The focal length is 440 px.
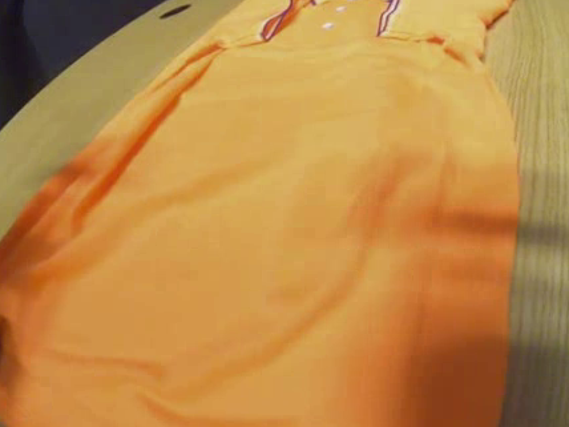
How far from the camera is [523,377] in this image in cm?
11.8

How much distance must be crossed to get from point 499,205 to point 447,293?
0.180 ft

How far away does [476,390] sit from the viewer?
0.396ft

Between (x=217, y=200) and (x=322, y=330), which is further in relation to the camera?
(x=217, y=200)

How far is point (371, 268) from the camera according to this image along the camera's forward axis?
163 millimetres

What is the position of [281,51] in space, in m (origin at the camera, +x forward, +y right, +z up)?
(0.331, -0.012, 0.152)

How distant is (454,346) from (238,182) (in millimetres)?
141

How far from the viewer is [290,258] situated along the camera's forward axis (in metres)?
0.179

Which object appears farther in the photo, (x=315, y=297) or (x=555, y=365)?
(x=315, y=297)

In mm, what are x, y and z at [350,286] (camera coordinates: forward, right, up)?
(160, 25, -32)

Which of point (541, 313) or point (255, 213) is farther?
point (255, 213)

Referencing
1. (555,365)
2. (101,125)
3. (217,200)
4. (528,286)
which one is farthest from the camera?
(101,125)

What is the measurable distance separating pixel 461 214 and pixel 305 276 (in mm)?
72

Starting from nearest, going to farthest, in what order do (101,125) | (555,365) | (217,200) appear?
(555,365) → (217,200) → (101,125)

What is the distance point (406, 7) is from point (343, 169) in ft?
0.856

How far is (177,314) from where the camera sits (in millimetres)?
178

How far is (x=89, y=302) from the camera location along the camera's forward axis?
202 millimetres

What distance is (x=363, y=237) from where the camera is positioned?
175 mm

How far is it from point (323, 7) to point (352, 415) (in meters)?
0.432

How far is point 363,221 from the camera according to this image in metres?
0.181

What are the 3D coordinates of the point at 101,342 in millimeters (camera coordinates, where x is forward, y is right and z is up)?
(182, -90, -61)

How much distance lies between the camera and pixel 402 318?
0.146 meters

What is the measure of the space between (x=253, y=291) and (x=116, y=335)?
0.072 meters
